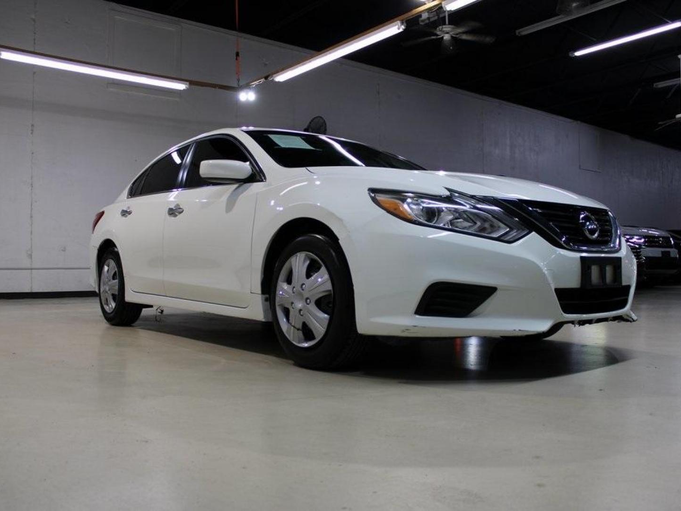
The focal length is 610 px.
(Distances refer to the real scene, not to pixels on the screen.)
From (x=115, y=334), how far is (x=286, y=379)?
83.4 inches

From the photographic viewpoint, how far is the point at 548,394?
2.44m

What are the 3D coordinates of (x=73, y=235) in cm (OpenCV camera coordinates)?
(-391, -29, 890)

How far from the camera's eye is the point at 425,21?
6846 mm

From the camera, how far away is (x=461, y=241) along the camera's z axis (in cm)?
254

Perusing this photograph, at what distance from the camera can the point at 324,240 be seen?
9.23ft

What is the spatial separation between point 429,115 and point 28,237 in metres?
8.51

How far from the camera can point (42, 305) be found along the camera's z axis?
7232 mm

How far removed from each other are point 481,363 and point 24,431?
7.10ft

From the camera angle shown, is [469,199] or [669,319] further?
[669,319]

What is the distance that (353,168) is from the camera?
9.71 ft

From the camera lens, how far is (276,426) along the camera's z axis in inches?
78.4

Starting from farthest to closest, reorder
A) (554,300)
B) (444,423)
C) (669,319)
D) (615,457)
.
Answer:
(669,319) > (554,300) > (444,423) > (615,457)

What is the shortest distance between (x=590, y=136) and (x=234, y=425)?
59.7 ft

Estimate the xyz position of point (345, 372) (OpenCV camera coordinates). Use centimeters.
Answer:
(2, 55, 287)

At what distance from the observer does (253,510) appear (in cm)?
132

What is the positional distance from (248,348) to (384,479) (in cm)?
223

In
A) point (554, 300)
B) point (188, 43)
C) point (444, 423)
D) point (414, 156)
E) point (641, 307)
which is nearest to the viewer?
point (444, 423)

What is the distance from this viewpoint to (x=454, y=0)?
617cm

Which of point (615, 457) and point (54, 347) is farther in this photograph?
point (54, 347)

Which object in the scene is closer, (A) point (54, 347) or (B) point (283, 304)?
(B) point (283, 304)

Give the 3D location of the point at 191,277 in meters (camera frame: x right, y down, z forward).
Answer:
(-0.91, 0.14, 3.70)

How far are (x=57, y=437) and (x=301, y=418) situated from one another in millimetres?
760
